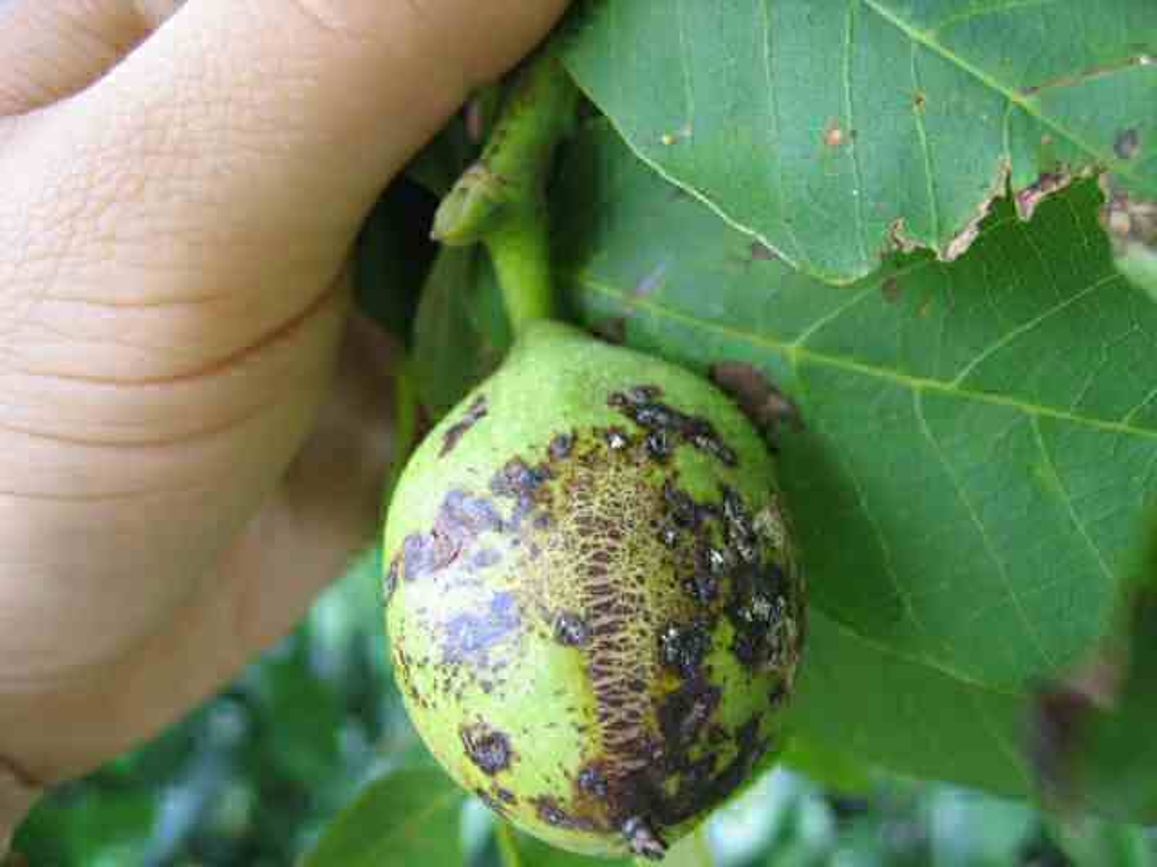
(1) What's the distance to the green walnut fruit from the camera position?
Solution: ~15.9 cm
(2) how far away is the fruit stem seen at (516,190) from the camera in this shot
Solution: ~19.1 cm
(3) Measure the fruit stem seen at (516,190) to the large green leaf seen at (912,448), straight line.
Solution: ~4.7 cm
